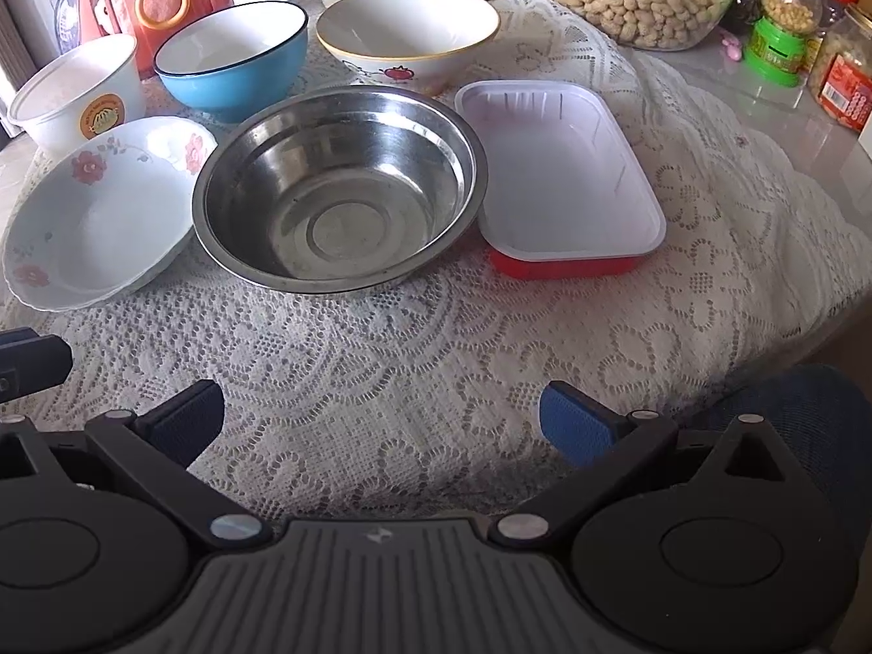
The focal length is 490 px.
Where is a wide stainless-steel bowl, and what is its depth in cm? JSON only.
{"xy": [339, 189], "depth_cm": 33.8}
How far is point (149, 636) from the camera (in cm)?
3.4
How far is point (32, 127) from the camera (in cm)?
34.0
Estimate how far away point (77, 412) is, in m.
0.250
